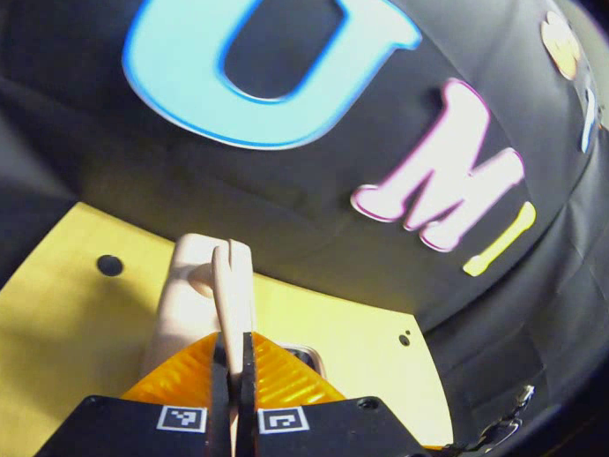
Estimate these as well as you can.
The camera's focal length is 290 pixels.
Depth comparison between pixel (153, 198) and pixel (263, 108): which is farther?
pixel (153, 198)
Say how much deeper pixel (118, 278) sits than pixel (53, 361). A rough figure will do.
about 199 mm
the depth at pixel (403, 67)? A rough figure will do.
about 302 mm
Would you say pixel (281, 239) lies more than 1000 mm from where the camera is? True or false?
false
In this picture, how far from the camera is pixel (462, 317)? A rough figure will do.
about 1044 mm
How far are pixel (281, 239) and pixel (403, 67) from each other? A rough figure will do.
about 397 mm
